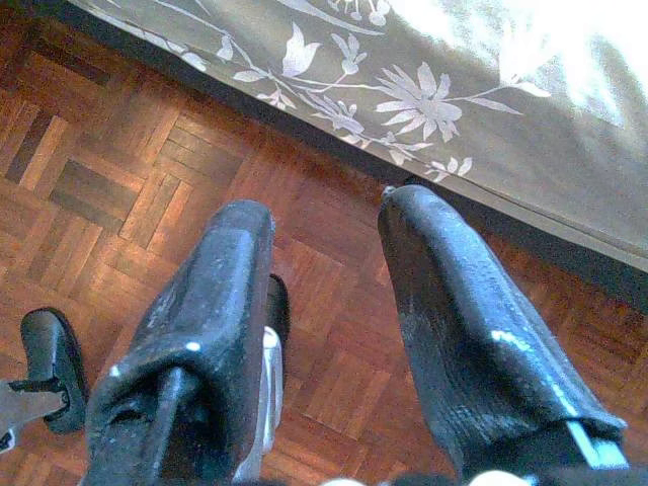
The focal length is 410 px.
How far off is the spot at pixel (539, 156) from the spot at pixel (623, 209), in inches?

3.6 inches

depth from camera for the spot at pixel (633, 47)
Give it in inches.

10.5 inches

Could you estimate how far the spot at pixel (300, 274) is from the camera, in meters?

0.674 meters

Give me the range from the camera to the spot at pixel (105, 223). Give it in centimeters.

67.2 centimeters

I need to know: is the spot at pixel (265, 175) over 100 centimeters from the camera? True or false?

false

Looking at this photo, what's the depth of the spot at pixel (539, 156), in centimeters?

33.4 centimeters

